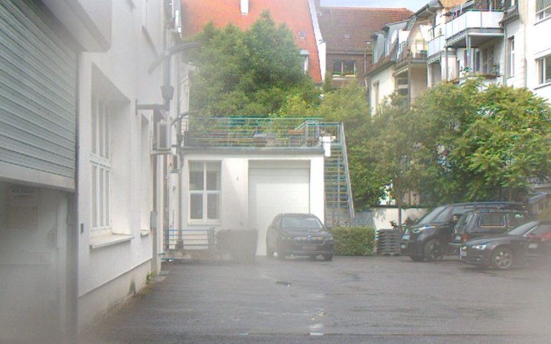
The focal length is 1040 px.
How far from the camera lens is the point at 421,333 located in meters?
12.2

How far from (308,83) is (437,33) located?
31.9 feet

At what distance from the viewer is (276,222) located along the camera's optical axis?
41685 mm

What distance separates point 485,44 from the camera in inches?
2322

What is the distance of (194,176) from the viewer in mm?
46553

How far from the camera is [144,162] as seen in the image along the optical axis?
2072 cm

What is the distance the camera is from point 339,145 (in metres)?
49.5

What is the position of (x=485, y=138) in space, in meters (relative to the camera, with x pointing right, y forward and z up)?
(9.29, 46.76, 1.43)

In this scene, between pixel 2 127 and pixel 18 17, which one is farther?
pixel 18 17

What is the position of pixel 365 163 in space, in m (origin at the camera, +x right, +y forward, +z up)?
(4.44, 52.26, 0.39)

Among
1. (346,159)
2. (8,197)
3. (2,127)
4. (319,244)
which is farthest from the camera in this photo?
(346,159)

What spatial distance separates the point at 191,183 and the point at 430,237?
1074 cm

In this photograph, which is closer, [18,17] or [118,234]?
[18,17]

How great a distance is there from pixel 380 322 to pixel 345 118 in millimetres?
39297

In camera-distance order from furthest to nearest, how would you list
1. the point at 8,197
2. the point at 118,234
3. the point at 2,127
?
the point at 118,234 → the point at 8,197 → the point at 2,127

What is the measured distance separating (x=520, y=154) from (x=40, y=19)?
38.5m

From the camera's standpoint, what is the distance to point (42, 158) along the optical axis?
933cm

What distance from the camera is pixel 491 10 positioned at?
5883cm

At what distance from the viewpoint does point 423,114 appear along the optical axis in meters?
49.5

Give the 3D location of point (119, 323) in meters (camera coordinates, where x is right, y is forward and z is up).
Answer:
(-2.00, 13.25, -1.85)

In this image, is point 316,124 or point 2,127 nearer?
point 2,127

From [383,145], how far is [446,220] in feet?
41.4

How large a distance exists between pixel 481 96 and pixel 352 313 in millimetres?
33858
